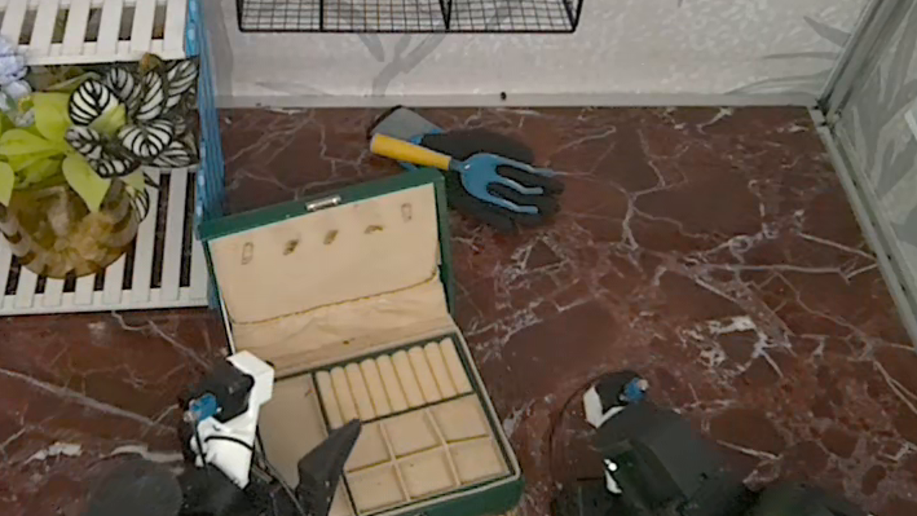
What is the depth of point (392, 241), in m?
0.910
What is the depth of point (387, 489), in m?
0.864
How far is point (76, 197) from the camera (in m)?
0.843
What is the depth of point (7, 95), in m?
0.878
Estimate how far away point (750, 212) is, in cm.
112.7
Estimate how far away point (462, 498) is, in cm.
84.8
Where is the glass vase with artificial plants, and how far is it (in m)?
(60, 159), 0.850 m
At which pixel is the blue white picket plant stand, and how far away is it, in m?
(56, 148), 0.851 m
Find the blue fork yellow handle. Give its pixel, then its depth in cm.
(481, 175), 112.8 cm
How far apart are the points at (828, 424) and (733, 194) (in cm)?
29.8
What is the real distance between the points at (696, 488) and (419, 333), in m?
0.362
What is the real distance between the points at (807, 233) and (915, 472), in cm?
28.6
